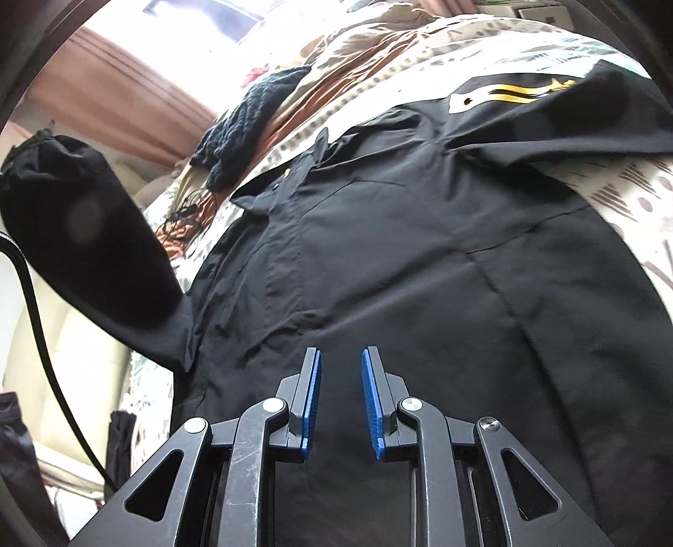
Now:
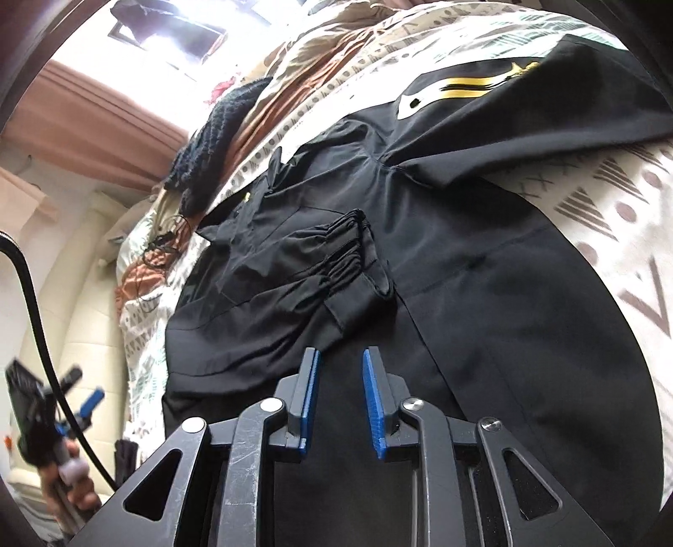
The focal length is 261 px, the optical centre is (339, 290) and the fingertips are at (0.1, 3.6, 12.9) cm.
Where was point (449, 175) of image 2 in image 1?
[509, 159]
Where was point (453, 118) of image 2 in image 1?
[507, 116]
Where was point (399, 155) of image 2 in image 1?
[459, 140]
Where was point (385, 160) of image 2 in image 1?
[445, 143]
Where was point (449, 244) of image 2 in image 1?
[509, 213]
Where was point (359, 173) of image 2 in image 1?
[417, 153]
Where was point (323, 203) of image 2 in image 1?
[378, 177]
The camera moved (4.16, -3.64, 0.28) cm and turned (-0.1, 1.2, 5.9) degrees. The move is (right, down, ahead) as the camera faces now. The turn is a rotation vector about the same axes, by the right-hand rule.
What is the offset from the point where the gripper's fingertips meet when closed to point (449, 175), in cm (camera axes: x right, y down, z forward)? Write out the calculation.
Match in image 1: (509, 159)
Lens distortion: too large to triangulate
Depth ≈ 14.3 cm
Right of the camera ≈ 6.9 cm
Down from the camera ≈ -7.2 cm
Offset = (right, down, depth) - fingertips = (6.9, -7.2, 14.3) - (0.1, 3.6, 12.9) = (6.8, -10.8, 1.4) cm
Between the fingers? no
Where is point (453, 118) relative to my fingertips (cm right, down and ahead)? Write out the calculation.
Match in image 1: (507, 116)
Lens distortion: too large to triangulate
Depth ≈ 16.1 cm
Right of the camera ≈ 9.2 cm
Down from the camera ≈ -13.8 cm
Offset = (right, down, depth) - fingertips = (9.2, -13.8, 16.1) - (0.1, 3.6, 12.9) = (9.1, -17.4, 3.2) cm
Between the fingers? no
